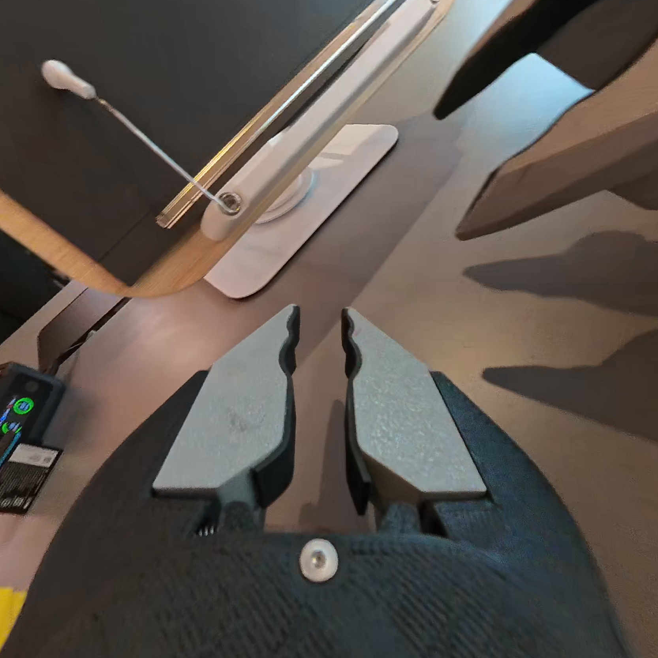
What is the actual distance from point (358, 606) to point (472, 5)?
571 millimetres

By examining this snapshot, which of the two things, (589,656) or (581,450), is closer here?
(589,656)

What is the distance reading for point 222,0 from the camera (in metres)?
0.172

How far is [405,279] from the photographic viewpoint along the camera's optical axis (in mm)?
211

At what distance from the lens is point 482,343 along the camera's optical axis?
6.61 inches

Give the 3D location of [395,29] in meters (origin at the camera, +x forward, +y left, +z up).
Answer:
(0.194, -0.039, 0.176)

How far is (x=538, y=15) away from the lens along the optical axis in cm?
11.7

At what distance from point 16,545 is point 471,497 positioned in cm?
32.6

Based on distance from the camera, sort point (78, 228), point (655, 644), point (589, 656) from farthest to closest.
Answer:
point (78, 228), point (655, 644), point (589, 656)

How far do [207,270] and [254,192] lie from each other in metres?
0.050

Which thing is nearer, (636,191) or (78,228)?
(636,191)

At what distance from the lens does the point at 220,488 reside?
6.2 cm

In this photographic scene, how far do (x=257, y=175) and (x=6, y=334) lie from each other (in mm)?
1332

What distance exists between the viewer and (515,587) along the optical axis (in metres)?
0.046

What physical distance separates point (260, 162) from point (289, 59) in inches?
2.86

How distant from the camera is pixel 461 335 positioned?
0.175 meters

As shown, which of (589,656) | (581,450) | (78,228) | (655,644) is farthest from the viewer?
(78,228)

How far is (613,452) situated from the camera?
0.124 m

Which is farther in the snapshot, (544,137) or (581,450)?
(581,450)

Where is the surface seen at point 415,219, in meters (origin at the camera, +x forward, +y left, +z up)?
(0.238, -0.063, 0.080)

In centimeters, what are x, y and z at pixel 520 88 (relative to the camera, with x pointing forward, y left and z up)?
(27.0, -15.6, 19.6)

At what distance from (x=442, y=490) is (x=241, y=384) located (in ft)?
0.184

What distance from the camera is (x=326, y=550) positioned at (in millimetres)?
51
